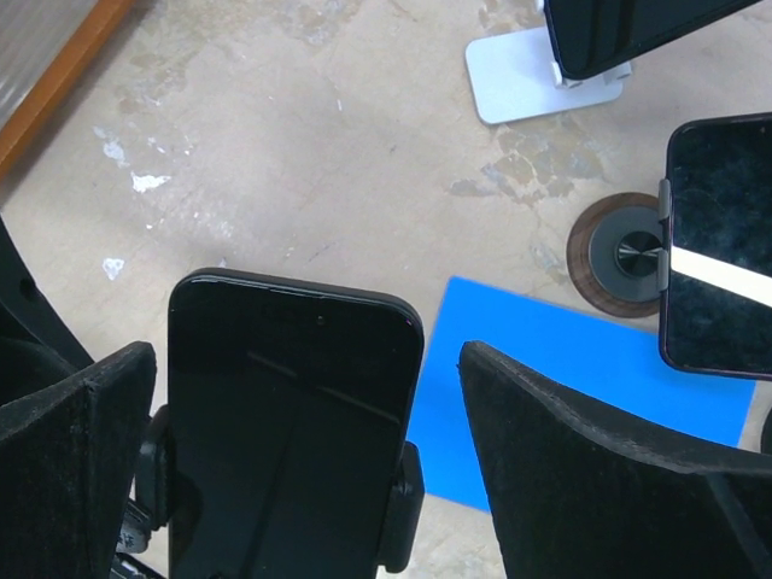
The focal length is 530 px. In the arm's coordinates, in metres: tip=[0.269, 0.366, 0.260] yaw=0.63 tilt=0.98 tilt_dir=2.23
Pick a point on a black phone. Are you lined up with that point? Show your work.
Black phone: pixel (737, 298)
Where the gripper would land if it went straight down: (306, 351)
Gap right in the picture ~ 0.235 m
Gap up in the picture ~ 0.028 m
Picture right, in the arm's axes = (cos(yaw), sin(yaw)) = (cos(0.63), sin(0.63)) = (0.808, 0.589)
Picture up, in the arm's axes = (-sin(yaw), cos(yaw)) = (-0.589, 0.808)
Move = gap right * picture right + gap up * picture up = 0.235 * (0.808, 0.589) + 0.028 * (-0.589, 0.808) = (0.173, 0.161) m
New position = tip + move = (0.269, 0.366) + (0.173, 0.161) = (0.442, 0.527) m
Length of the move = sqrt(0.173**2 + 0.161**2) = 0.236 m
Lined up (within 0.02 m)? 0.236 >= 0.02, so no
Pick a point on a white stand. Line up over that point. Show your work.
White stand: pixel (521, 87)
Where the gripper would land if it went straight down: (306, 351)
Gap right in the picture ~ 0.148 m
Gap up in the picture ~ 0.193 m
Picture right, in the arm's axes = (cos(yaw), sin(yaw)) = (cos(0.63), sin(0.63)) = (0.808, 0.589)
Picture up, in the arm's axes = (-sin(yaw), cos(yaw)) = (-0.589, 0.808)
Move = gap right * picture right + gap up * picture up = 0.148 * (0.808, 0.589) + 0.193 * (-0.589, 0.808) = (0.006, 0.243) m
New position = tip + move = (0.269, 0.366) + (0.006, 0.243) = (0.275, 0.609) m
Length of the move = sqrt(0.006**2 + 0.243**2) = 0.243 m
Lined up already (within 0.02 m)? 0.243 >= 0.02, so no
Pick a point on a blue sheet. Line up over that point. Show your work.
Blue sheet: pixel (598, 356)
Where the gripper would land if it went straight down: (306, 351)
Gap right in the picture ~ 0.202 m
Gap up in the picture ~ -0.008 m
Picture right, in the arm's axes = (cos(yaw), sin(yaw)) = (cos(0.63), sin(0.63)) = (0.808, 0.589)
Picture up, in the arm's axes = (-sin(yaw), cos(yaw)) = (-0.589, 0.808)
Move = gap right * picture right + gap up * picture up = 0.202 * (0.808, 0.589) + (-0.008) * (-0.589, 0.808) = (0.168, 0.113) m
New position = tip + move = (0.269, 0.366) + (0.168, 0.113) = (0.437, 0.479) m
Length of the move = sqrt(0.168**2 + 0.113**2) = 0.202 m
Lined up already (within 0.02 m)? 0.202 >= 0.02, so no
